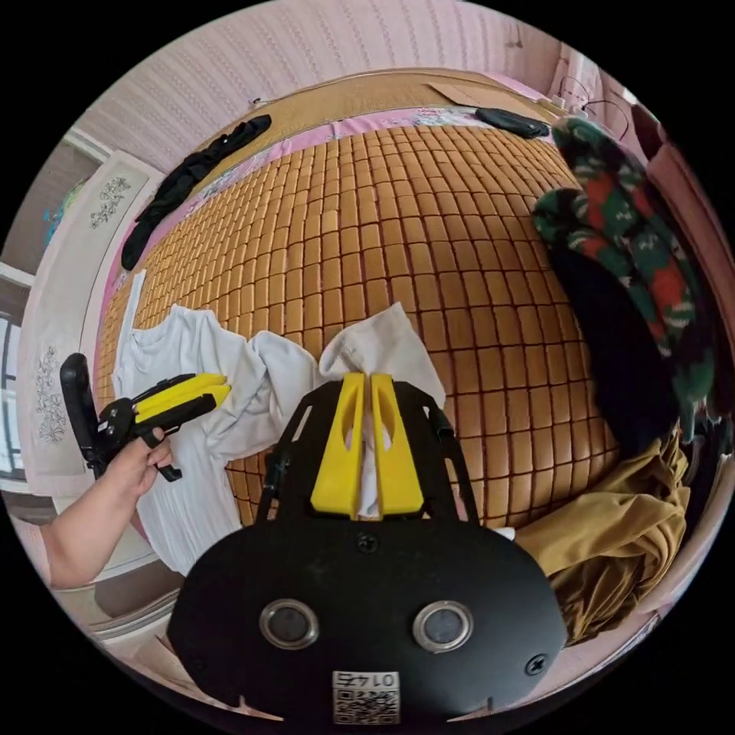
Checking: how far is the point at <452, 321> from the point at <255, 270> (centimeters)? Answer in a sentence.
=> The straight-line distance between the point at <452, 321> and the point at <255, 270> is 25.7 cm.
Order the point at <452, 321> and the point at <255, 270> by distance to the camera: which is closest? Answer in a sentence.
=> From the camera's viewpoint, the closer of the point at <452, 321> and the point at <255, 270> is the point at <452, 321>.
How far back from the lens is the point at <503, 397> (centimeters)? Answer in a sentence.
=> The point at <503, 397> lies at roughly 16.9 cm from the camera.
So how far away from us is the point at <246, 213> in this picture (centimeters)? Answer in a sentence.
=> The distance between the lens and the point at <246, 213> is 27.0 cm.
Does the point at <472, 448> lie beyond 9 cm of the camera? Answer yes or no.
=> Yes.
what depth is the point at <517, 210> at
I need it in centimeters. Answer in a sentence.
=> As far as I can tell, the point at <517, 210> is 17.6 cm from the camera.
